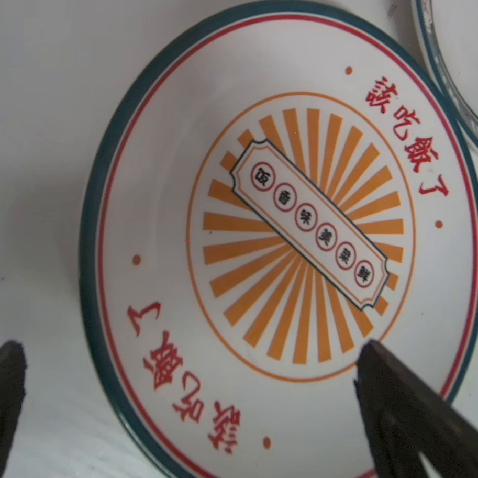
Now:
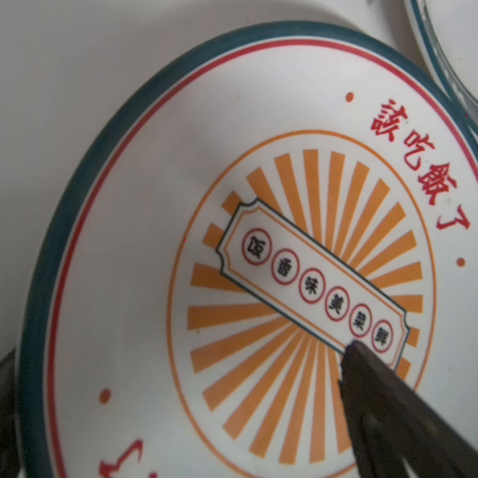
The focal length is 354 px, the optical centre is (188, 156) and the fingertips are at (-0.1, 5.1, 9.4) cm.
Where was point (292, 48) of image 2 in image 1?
[304, 23]
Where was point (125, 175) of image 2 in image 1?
[162, 102]
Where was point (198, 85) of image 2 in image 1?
[231, 40]
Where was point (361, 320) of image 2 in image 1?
[346, 255]
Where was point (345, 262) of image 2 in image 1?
[336, 204]
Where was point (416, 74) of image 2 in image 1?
[408, 60]
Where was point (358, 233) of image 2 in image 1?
[349, 183]
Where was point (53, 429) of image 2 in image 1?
[99, 265]
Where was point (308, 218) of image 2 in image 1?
[307, 163]
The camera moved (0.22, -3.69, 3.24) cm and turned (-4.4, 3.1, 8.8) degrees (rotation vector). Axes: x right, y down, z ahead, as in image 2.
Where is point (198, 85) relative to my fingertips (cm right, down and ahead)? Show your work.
Match in image 1: (231, 40)
Lens distortion: small
Corrected for the turn = (231, 40) rotated by (4.4, -3.1, -8.8) degrees = (192, 6)
Disparity in y = 6 - 85 = -79 px
Pixels from centre = 6 - 156 = -150 px
Depth = (focal length × move down - pixels from centre × move ahead) / disparity = (354 × (-3.69) - (-150) × 3.24) / (-79) = (-1306.26 - (-486)) / (-79) = -820.26 / (-79) = 10.4 cm
Right of the camera = (x - centre x) × depth / focal length = (198 - 188) × 10.4 / 354 = 0.3 cm
Down from the camera = (y - centre y) × depth / focal length = (85 - 156) × 10.4 / 354 = -2.1 cm
From the fingertips = (right, down, depth) - fingertips = (0.3, -2.1, 10.4) - (-0.1, 5.1, 9.4) = (0.4, -7.2, 1.0) cm
Between the fingers? no
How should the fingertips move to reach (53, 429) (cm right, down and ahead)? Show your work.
Match in image 1: (99, 265)
Lens distortion: small
Corrected for the turn = (99, 265) rotated by (4.4, -3.1, -8.8) degrees = (96, 251)
Disparity in y = 251 - 429 = -178 px
Pixels from centre = 251 - 156 = 95 px
Depth = (focal length × move down - pixels from centre × move ahead) / disparity = (354 × (-3.69) - 95 × 3.24) / (-178) = (-1306.26 - 307.8) / (-178) = -1614.06 / (-178) = 9.1 cm
Right of the camera ≈ -3.5 cm
Down from the camera ≈ 6.6 cm
From the fingertips = (right, down, depth) - fingertips = (-3.5, 6.6, 9.1) - (-0.1, 5.1, 9.4) = (-3.4, 1.5, -0.3) cm
Between the fingers? maybe
